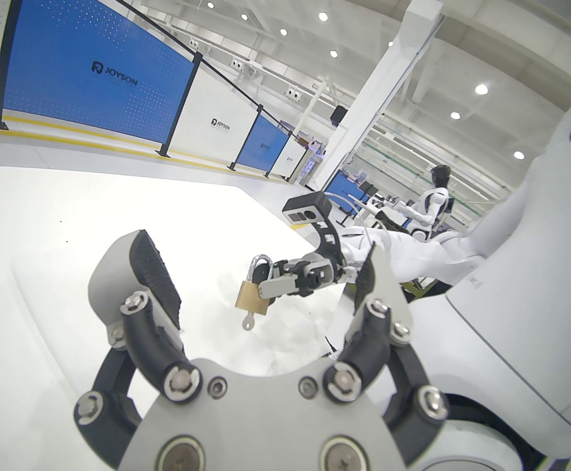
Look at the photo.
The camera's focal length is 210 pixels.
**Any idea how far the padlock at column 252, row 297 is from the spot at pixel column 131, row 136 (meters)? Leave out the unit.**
2.641

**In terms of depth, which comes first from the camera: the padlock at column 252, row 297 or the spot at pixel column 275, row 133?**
padlock at column 252, row 297

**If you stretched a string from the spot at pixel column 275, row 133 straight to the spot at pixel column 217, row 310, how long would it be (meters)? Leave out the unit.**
4.535

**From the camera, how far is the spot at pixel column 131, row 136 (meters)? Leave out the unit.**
2.167

